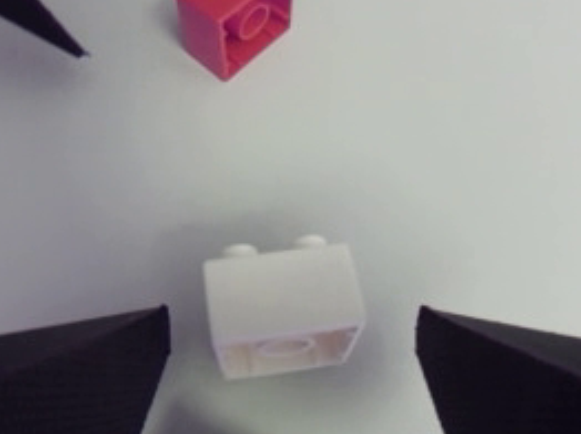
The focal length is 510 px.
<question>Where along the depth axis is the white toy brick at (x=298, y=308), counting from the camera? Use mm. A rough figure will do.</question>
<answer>99</answer>
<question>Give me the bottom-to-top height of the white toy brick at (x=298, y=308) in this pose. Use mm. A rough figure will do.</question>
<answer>38</answer>
